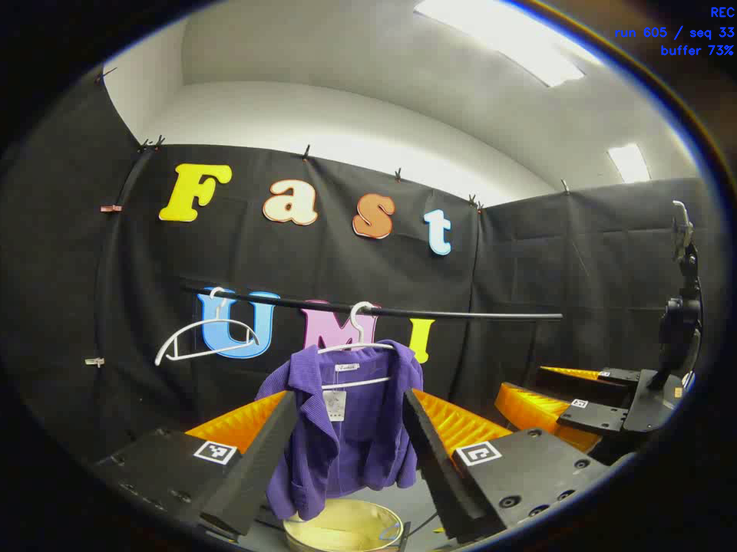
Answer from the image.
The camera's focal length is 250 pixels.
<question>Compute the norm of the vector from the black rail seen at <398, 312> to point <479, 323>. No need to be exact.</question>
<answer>My estimate is 92 cm.</answer>
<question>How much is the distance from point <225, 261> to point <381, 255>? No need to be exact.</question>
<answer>About 67 cm, straight-line.</answer>
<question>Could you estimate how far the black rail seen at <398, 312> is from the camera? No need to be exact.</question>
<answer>Looks like 46 cm.</answer>
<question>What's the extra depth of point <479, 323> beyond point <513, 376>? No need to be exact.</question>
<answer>Estimated 26 cm.</answer>
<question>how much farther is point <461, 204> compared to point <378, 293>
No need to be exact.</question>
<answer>31 cm more distance.</answer>
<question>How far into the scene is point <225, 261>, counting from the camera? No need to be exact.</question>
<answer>Looks like 84 cm.</answer>
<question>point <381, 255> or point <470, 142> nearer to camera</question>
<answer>Point <381, 255> sits closer.</answer>
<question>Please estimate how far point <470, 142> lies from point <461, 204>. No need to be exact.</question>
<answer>It comes to 133 cm.</answer>
